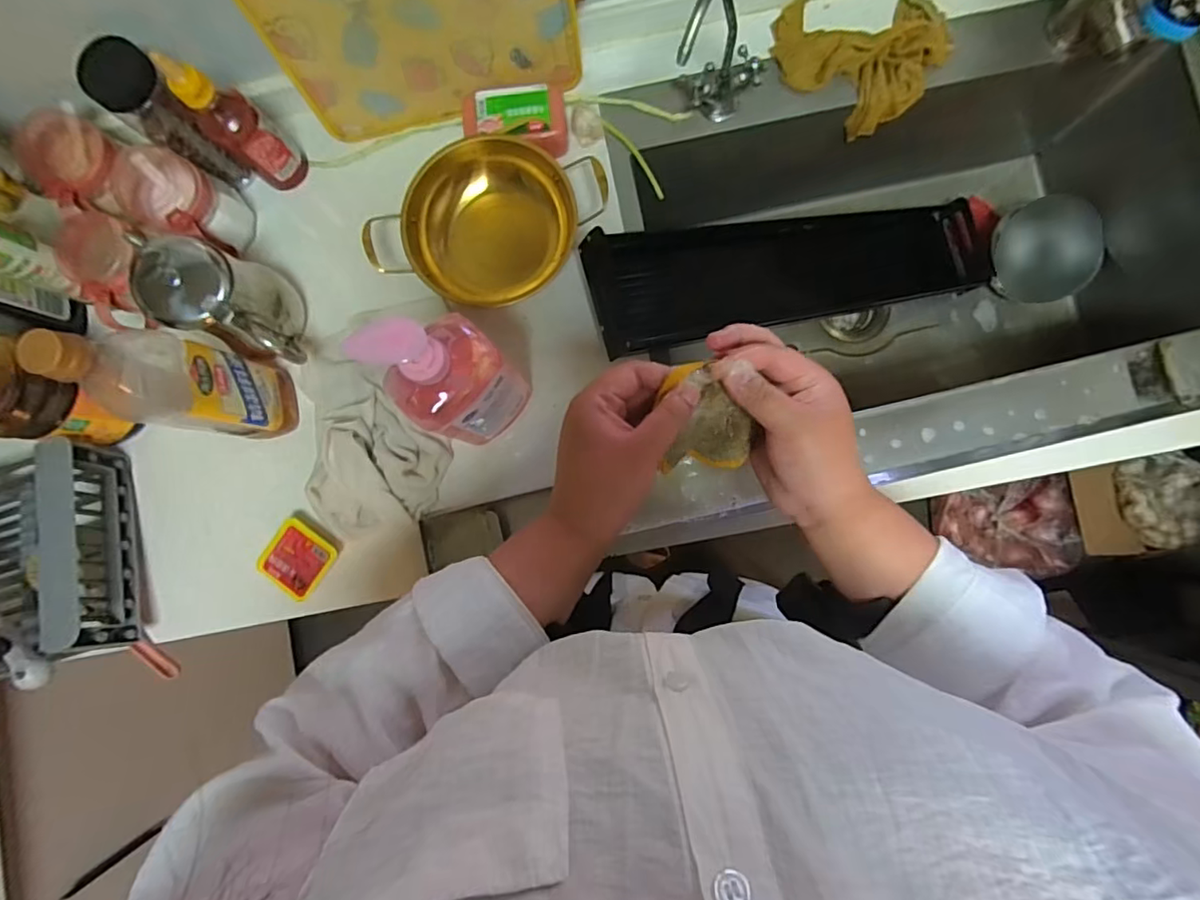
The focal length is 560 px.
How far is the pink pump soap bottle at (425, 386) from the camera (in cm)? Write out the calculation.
Endpoints: (371, 320), (490, 441)
Actual span ≈ 14.9 cm
Span in pixels = √((490 − 371)² + (441 − 320)²) = 170 px
Depth = focal length × actual span / span in pixels = 560 × 14.9 / 170 = 49.1 cm
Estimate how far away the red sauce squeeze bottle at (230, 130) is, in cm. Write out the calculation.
Endpoints: (151, 57), (305, 179)
Actual span ≈ 20.8 cm
Span in pixels = √((305 − 151)² + (179 − 57)²) = 196 px
Depth = focal length × actual span / span in pixels = 560 × 20.8 / 196 = 59.4 cm
